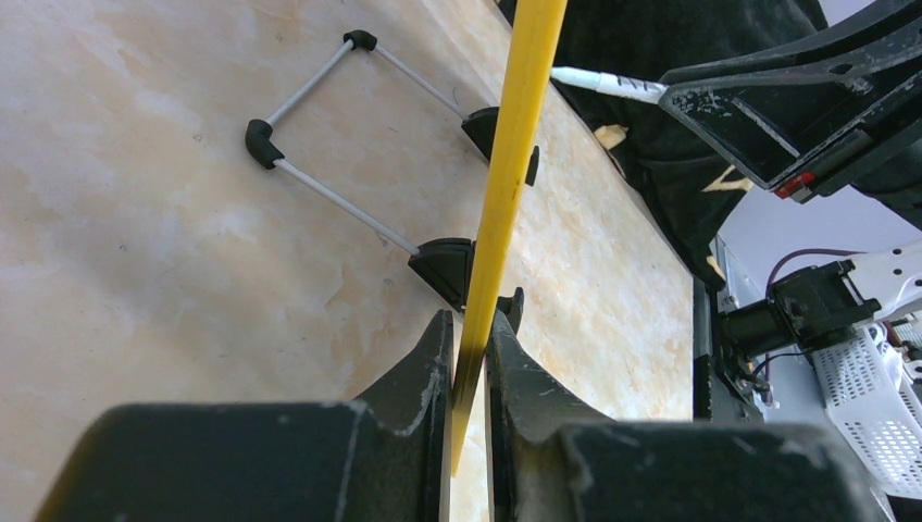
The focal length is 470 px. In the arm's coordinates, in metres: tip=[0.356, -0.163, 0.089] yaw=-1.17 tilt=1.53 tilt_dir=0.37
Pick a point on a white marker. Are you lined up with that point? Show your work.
White marker: pixel (609, 84)
Going straight down, the gripper lands at: (347, 397)
Gap right in the image ≈ 0.071 m
Gap up in the image ≈ 0.161 m
Image right, in the arm's axes = (cos(yaw), sin(yaw)) = (cos(-1.17), sin(-1.17)) = (0.390, -0.921)
Image up, in the arm's axes = (-sin(yaw), cos(yaw)) = (0.921, 0.390)
Move = gap right × image right + gap up × image up = 0.071 × (0.390, -0.921) + 0.161 × (0.921, 0.390) = (0.176, -0.003) m
Goal = tip + move = (0.356, -0.163) + (0.176, -0.003) = (0.532, -0.166) m
Distance to move = √(0.176² + (-0.003)²) = 0.176 m
Lined up (within 0.02 m)? 0.176 ≥ 0.02, so no
